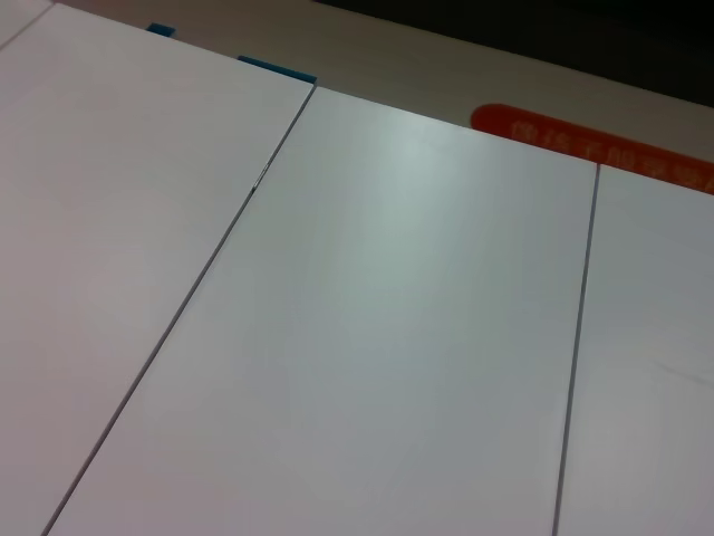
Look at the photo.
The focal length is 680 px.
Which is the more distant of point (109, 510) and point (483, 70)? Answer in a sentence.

It would be point (483, 70).

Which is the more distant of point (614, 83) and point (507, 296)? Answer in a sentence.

It would be point (614, 83).

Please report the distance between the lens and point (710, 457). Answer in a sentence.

I'd estimate 63.7 cm.

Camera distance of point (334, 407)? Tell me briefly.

Estimated at 62.5 cm.

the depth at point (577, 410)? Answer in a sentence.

Point (577, 410) sits about 65.2 cm away.

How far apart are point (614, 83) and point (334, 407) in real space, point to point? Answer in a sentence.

That's roughly 202.9 cm.

